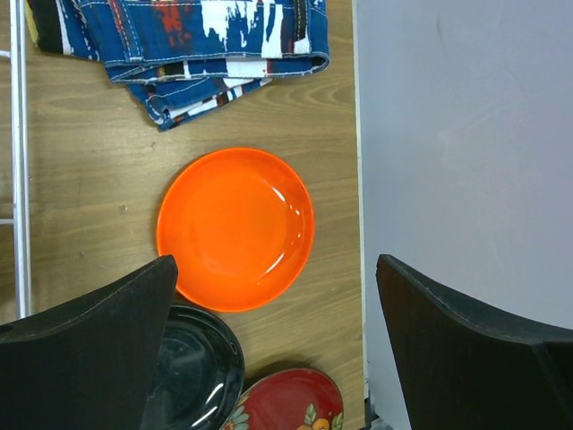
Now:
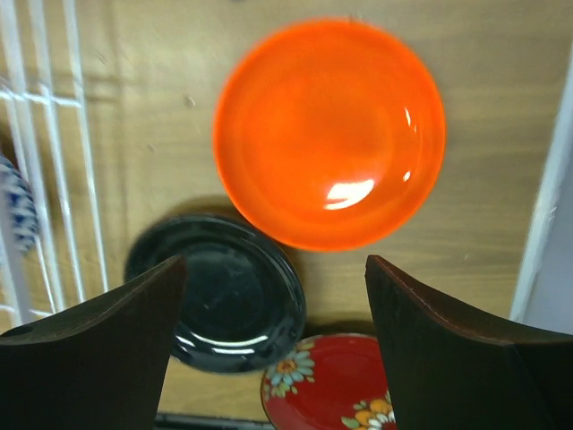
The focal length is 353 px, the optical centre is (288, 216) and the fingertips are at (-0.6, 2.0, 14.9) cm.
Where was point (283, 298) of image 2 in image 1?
[226, 355]
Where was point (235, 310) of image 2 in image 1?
[177, 390]
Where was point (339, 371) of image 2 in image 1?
[270, 413]
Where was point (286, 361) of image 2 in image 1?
[226, 424]
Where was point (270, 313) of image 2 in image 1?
[210, 380]
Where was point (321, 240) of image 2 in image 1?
[246, 301]
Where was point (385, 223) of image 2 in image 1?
[287, 277]
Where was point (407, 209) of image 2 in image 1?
[299, 263]
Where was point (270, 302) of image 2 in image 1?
[209, 368]
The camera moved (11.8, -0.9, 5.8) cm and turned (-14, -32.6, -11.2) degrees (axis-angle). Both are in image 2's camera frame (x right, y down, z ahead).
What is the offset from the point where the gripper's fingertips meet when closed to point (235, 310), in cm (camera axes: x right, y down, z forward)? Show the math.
In image 1: (177, 390)
Lens distortion: small
Corrected for the turn = (177, 390) rotated by (14, 32.6, 11.2) degrees = (363, 285)
Parallax in x = 363 - 235 = 128 px
Pixels from centre = 363 - 288 = 75 px
Depth = (focal length · move right - pixels from centre · move ahead) / parallax = (353 · 11.8 - 75 · 5.8) / 128 = (4165.4 - 435) / 128 = 3730.4 / 128 = 29.1 cm
Right of the camera = (x - centre x) · depth / focal length = (235 - 288) · 29.1 / 353 = -4.4 cm
Down from the camera = (y - centre y) · depth / focal length = (310 - 216) · 29.1 / 353 = 7.7 cm
From the fingertips = (right, down, depth) - fingertips = (-4.4, 7.7, 29.1) - (-0.6, 2.0, 14.9) = (-3.8, 5.7, 14.2) cm
Would the fingertips close on that exact spot? no
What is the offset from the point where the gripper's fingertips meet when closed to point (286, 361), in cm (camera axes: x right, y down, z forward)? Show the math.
In image 1: (226, 424)
Lens distortion: small
Corrected for the turn = (226, 424) rotated by (14, 32.6, 11.2) degrees = (400, 329)
Parallax in x = 400 - 286 = 114 px
Pixels from centre = 400 - 288 = 112 px
Depth = (focal length · move right - pixels from centre · move ahead) / parallax = (353 · 11.8 - 112 · 5.8) / 114 = (4165.4 - 649.6) / 114 = 3515.8 / 114 = 30.8 cm
Right of the camera = (x - centre x) · depth / focal length = (286 - 288) · 30.8 / 353 = -0.2 cm
Down from the camera = (y - centre y) · depth / focal length = (361 - 216) · 30.8 / 353 = 12.7 cm
From the fingertips = (right, down, depth) - fingertips = (-0.2, 12.7, 30.8) - (-0.6, 2.0, 14.9) = (0.4, 10.7, 15.9) cm
Would the fingertips close on that exact spot? no
